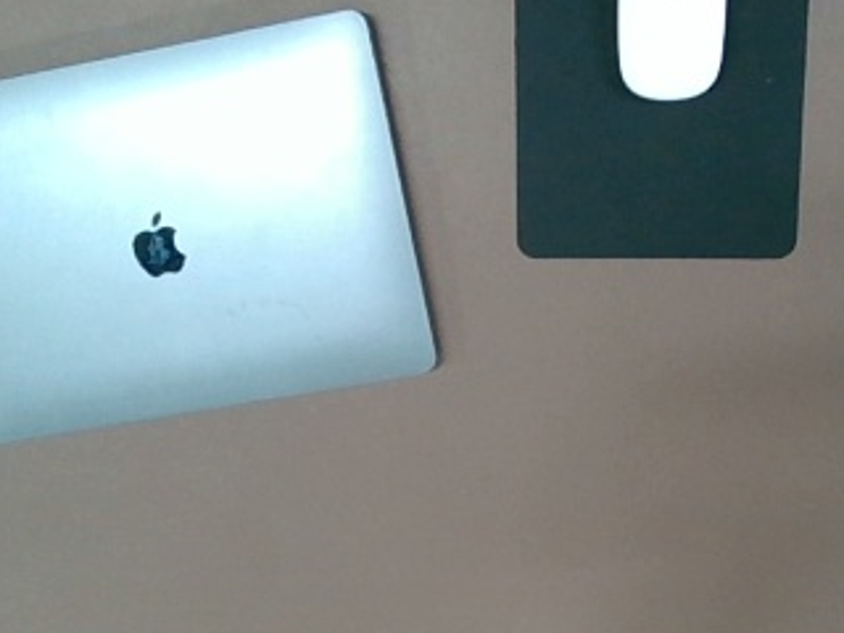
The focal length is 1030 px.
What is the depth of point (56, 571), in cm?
67.3
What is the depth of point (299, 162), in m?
0.594
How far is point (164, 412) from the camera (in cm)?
63.9
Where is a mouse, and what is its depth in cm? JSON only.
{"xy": [671, 22], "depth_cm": 55.7}
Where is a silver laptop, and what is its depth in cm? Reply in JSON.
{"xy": [159, 233], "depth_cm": 60.8}
